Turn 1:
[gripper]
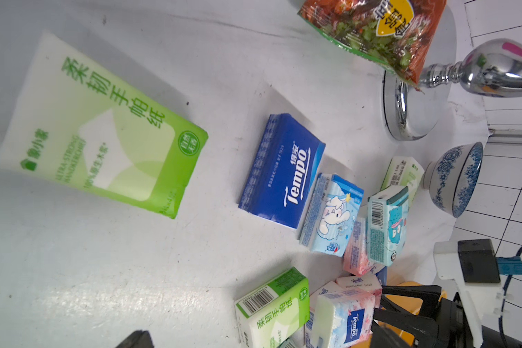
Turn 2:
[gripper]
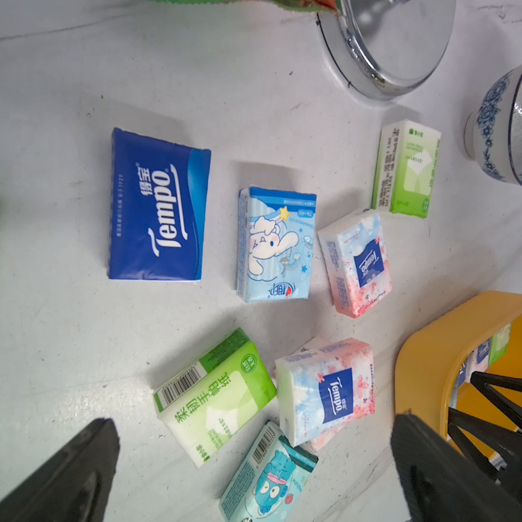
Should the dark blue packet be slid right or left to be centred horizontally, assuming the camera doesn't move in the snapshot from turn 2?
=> right
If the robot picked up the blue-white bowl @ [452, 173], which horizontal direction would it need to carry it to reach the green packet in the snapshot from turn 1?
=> left
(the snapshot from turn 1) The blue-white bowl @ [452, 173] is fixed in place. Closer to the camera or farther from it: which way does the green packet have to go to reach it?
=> farther
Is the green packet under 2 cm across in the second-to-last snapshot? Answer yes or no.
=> no
